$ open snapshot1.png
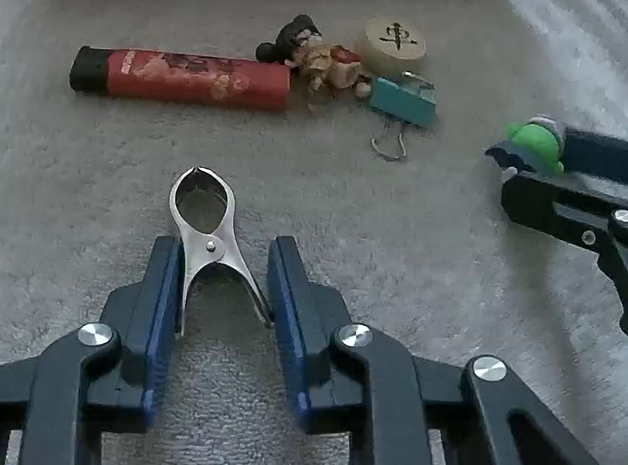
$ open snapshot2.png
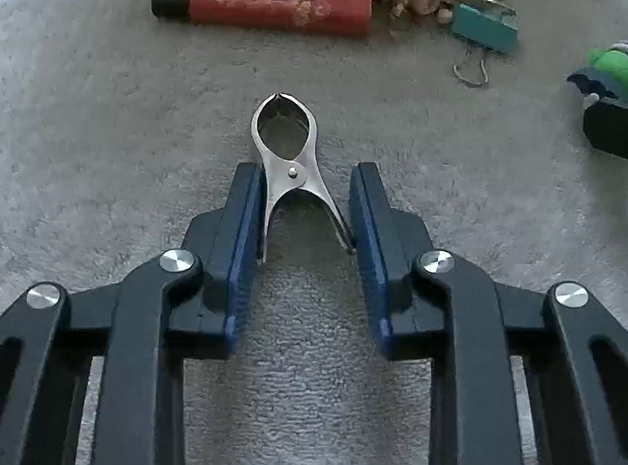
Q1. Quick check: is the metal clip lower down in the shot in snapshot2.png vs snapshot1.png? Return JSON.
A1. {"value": "no"}

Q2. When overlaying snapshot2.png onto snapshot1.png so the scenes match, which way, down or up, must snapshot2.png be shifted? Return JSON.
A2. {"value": "down"}

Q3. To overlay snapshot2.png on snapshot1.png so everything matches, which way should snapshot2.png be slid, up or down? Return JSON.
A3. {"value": "down"}

